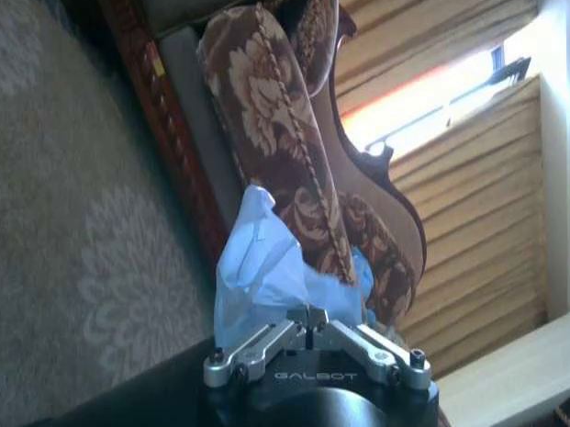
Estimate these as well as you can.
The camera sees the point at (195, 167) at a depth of 0.77 m.
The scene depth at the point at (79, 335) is 0.46 m.
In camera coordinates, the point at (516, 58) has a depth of 2.21 m.
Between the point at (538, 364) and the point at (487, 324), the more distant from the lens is the point at (487, 324).
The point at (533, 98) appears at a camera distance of 2.32 m.
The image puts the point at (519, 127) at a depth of 2.34 m.
